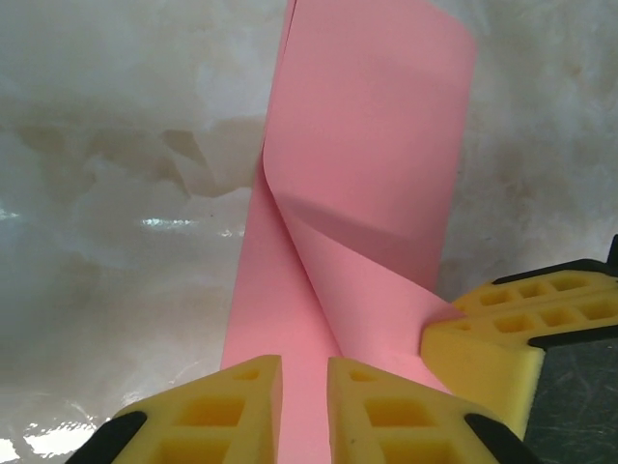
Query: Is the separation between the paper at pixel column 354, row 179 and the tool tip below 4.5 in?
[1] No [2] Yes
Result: 2
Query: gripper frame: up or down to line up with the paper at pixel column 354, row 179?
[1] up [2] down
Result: 1
